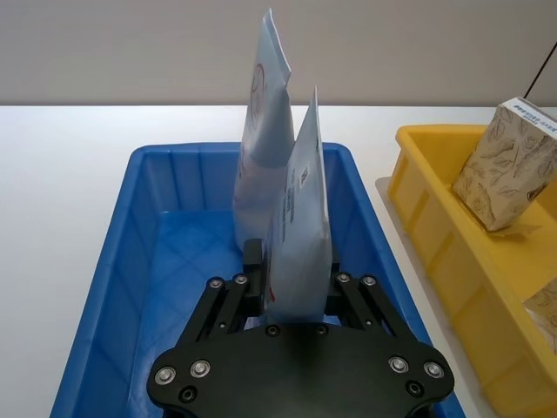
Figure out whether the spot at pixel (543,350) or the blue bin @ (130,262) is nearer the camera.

spot at pixel (543,350)

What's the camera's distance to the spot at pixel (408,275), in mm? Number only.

302

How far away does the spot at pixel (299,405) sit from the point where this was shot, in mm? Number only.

99

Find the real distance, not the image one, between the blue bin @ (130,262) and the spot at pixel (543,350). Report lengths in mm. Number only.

259

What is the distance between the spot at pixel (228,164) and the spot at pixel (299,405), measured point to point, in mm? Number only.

236

